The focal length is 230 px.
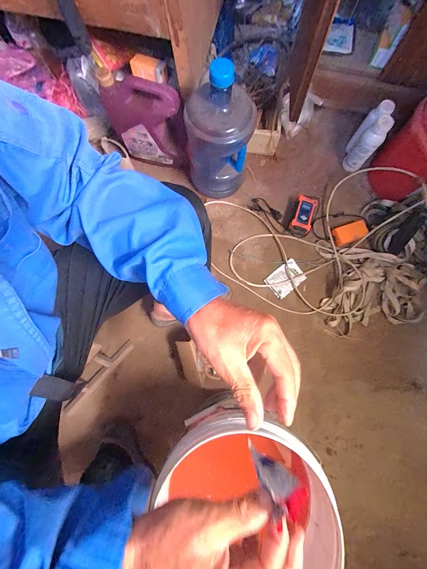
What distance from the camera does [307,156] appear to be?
88.2 cm

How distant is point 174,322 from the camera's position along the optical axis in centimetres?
71.1

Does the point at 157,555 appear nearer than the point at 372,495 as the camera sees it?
Yes

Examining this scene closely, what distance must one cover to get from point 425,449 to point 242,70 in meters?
1.389

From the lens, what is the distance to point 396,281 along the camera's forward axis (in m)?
0.740

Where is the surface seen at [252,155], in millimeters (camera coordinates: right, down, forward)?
(154, -506, 894)

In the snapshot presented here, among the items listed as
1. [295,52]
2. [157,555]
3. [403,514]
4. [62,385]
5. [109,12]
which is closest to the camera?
[157,555]

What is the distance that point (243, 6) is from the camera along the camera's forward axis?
846 mm

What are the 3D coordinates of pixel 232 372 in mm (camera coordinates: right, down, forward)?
(18, 84, 219)

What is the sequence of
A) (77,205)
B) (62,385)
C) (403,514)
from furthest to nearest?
(403,514)
(62,385)
(77,205)

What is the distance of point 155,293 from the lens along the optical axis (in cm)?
26.1

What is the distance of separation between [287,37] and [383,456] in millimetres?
1401

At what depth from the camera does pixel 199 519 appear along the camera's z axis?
0.666 ft

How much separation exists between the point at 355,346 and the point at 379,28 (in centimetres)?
103.0

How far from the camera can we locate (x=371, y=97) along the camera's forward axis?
81.8 cm

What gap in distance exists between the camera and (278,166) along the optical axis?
2.891 feet

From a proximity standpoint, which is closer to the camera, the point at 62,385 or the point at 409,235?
the point at 62,385

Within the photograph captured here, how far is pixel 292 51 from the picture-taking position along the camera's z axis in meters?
0.801

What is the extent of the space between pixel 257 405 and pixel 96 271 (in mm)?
337

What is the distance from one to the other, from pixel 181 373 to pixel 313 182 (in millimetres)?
831

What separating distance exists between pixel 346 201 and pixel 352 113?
329mm

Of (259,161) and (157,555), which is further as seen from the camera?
(259,161)

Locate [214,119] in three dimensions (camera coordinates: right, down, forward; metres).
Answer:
(0.003, -0.427, 0.589)
